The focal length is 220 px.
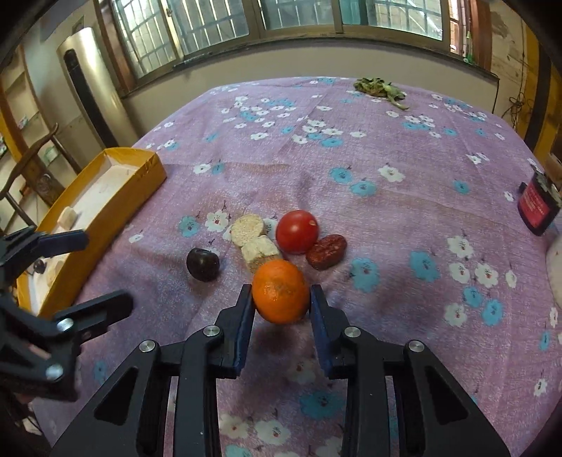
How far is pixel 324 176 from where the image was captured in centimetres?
20.1

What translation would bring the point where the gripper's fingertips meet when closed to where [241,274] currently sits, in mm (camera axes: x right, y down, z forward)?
(-28, -8, 23)

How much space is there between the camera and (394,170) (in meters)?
0.192

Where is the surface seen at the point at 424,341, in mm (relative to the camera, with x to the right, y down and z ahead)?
(91, 67, 101)

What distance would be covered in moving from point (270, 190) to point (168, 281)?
0.122 metres

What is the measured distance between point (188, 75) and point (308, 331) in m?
1.614

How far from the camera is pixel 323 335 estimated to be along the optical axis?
3.08 inches

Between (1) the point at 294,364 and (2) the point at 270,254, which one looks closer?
(1) the point at 294,364

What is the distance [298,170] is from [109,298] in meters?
0.192

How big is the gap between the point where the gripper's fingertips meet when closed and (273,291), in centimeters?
2.6

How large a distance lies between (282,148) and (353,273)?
0.173m

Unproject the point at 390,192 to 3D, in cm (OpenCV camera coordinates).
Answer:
(10.0, -3.8, 17.5)

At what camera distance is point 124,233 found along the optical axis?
209mm

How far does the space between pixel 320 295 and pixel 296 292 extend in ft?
0.040

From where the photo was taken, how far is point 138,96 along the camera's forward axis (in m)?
1.259

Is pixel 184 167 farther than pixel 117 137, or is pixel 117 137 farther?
pixel 117 137

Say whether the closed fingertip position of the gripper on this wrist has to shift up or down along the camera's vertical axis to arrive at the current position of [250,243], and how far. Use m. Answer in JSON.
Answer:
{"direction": "up", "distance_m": 0.031}

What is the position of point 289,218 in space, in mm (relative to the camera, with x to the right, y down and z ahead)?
(7, -10, 142)

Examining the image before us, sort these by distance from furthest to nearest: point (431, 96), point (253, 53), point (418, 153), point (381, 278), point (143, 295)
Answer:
1. point (253, 53)
2. point (431, 96)
3. point (418, 153)
4. point (143, 295)
5. point (381, 278)

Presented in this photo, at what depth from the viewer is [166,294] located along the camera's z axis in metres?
0.153

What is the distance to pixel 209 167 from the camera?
0.821 ft

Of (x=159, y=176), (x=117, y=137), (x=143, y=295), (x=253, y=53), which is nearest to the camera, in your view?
(x=143, y=295)

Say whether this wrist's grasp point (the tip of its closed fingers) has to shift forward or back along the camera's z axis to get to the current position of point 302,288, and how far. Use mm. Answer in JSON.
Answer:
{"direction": "back", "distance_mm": 21}

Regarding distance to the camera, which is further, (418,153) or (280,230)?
(418,153)

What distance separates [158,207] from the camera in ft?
0.735

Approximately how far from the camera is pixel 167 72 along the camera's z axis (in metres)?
1.071

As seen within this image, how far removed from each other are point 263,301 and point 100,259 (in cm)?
22.4
